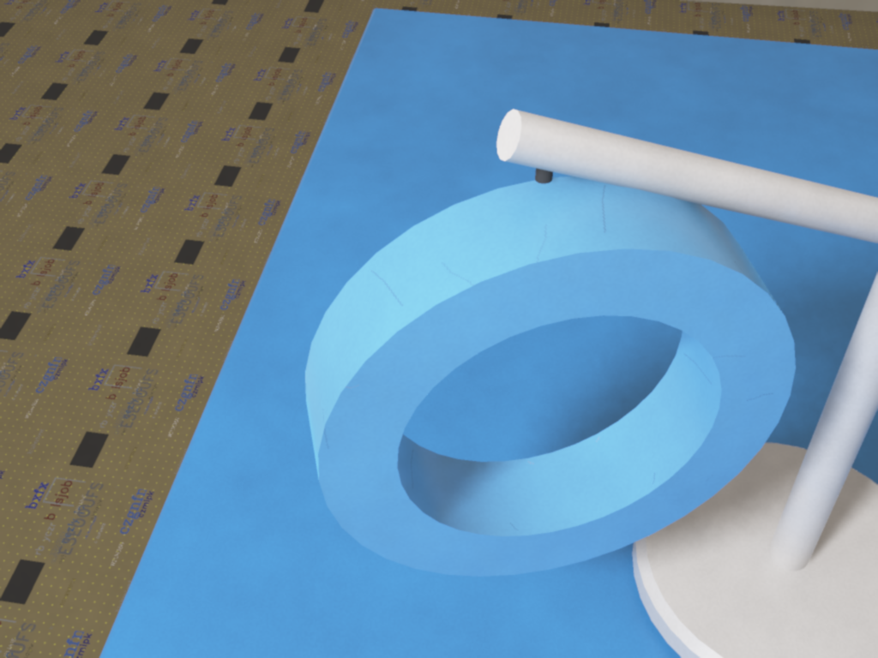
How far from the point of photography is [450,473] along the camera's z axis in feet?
0.894

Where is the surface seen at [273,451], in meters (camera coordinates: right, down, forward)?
(-0.062, 0.046, 0.399)

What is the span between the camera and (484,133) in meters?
0.546

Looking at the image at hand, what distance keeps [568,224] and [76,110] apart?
84.59 inches

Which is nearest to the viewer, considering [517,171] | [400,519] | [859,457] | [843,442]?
[400,519]

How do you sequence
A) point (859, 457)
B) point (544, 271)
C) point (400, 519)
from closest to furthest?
1. point (544, 271)
2. point (400, 519)
3. point (859, 457)

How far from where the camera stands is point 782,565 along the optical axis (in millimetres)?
346

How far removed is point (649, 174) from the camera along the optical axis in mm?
217

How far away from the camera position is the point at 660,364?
431mm

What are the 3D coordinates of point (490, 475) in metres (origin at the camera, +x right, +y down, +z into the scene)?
(0.013, 0.038, 0.279)

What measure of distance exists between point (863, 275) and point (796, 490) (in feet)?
0.593

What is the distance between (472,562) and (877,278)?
0.408ft

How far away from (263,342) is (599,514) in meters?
0.209

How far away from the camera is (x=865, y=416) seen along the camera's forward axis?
0.956 ft

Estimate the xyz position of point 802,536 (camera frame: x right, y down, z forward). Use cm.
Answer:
(11.4, 6.5, 33.3)

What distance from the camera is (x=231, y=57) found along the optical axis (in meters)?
2.314

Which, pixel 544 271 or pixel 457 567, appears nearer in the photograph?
pixel 544 271

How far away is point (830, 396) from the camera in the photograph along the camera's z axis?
11.67 inches

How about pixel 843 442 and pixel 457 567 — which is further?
pixel 843 442

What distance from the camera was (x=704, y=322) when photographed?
0.733ft

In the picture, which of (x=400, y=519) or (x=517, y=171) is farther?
(x=517, y=171)

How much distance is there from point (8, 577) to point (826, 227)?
137.1 centimetres
